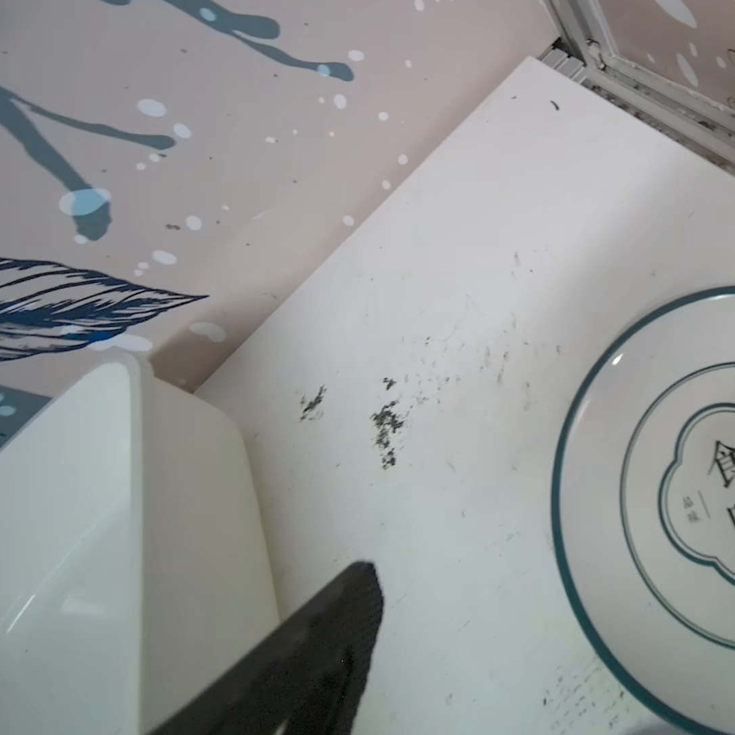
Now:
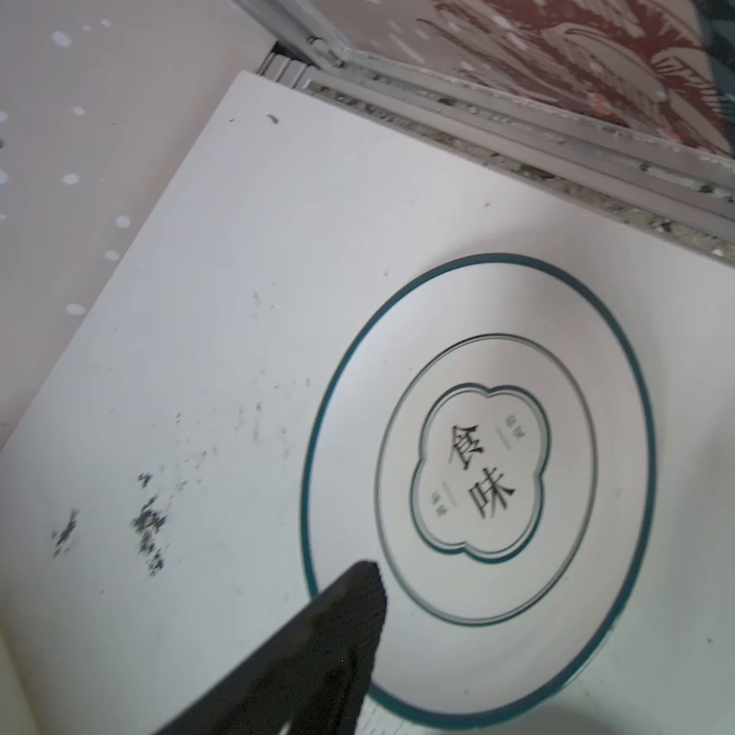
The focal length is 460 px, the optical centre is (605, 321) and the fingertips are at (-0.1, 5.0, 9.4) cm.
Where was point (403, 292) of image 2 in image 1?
[688, 299]
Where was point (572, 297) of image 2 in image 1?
out of view
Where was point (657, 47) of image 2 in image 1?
out of view
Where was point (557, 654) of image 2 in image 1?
out of view
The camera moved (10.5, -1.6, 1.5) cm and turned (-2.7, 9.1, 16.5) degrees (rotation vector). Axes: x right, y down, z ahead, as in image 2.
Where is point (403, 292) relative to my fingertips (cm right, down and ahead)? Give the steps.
In image 1: (688, 299)
Lens distortion: small
Corrected for the turn = (688, 299) rotated by (2.7, -9.1, -16.5) degrees = (603, 266)
Parallax in x = 603 - 403 = 200 px
Pixels from centre = 603 - 605 = -2 px
Depth = (focal length · move right - pixels from centre · move ahead) / parallax = (460 · 10.5 - (-2) · 1.5) / 200 = (4830 - (-3)) / 200 = 4833 / 200 = 24.2 cm
Right of the camera = (x - centre x) · depth / focal length = (403 - 605) · 24.2 / 460 = -10.6 cm
Down from the camera = (y - centre y) · depth / focal length = (292 - 321) · 24.2 / 460 = -1.5 cm
Offset = (right, down, depth) - fingertips = (-10.6, -1.5, 24.2) - (-0.1, 5.0, 9.4) = (-10.5, -6.5, 14.8) cm
Between the fingers? no
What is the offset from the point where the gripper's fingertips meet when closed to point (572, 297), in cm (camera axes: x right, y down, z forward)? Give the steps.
In image 1: out of view, so can't triangulate
Estimated depth ≈ 22.0 cm
Right of the camera = (x - centre x) · depth / focal length = (572 - 605) · 22.0 / 460 = -1.6 cm
Down from the camera = (y - centre y) · depth / focal length = (297 - 321) · 22.0 / 460 = -1.1 cm
Offset = (right, down, depth) - fingertips = (-1.6, -1.1, 22.0) - (-0.1, 5.0, 9.4) = (-1.5, -6.1, 12.6) cm
Between the fingers? no
